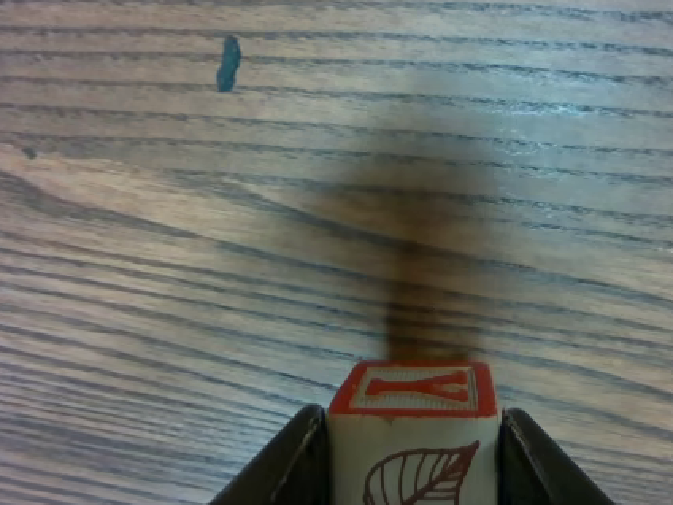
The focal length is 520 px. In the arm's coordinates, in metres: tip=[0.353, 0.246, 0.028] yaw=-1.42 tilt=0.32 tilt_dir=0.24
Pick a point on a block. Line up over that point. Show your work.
Block: at (411, 408)
Where the gripper would land: (411, 436)
Offset right in the picture ≈ 0.000 m
Offset up in the picture ≈ 0.007 m
Picture right, in the arm's axes = (cos(yaw), sin(yaw)) = (cos(-1.42), sin(-1.42)) = (0.150, -0.989)
Picture up, in the arm's axes = (-sin(yaw), cos(yaw)) = (0.989, 0.150)
Move = offset right × picture right + offset up × picture up = 0.000 × (0.150, -0.989) + 0.007 × (0.989, 0.150) = (0.007, 0.001) m
Target = tip + move = (0.353, 0.246) + (0.007, 0.001) = (0.360, 0.247) m
Distance to move = √(0.007² + 0.001²) = 0.007 m
Lined up before the move (within 0.02 m)? 0.007 < 0.02, so yes
